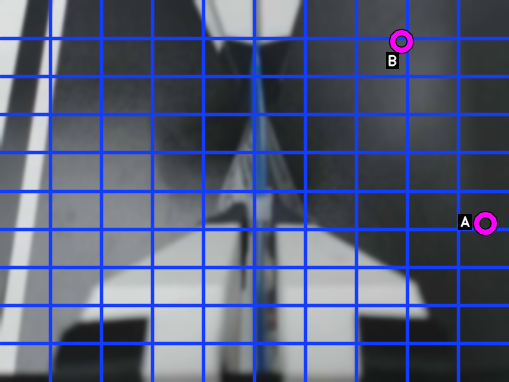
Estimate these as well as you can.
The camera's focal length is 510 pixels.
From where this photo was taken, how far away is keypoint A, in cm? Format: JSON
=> {"value_cm": 31.1}
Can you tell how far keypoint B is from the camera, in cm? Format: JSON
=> {"value_cm": 35.1}
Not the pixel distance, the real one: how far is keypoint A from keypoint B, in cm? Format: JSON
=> {"value_cm": 13.6}
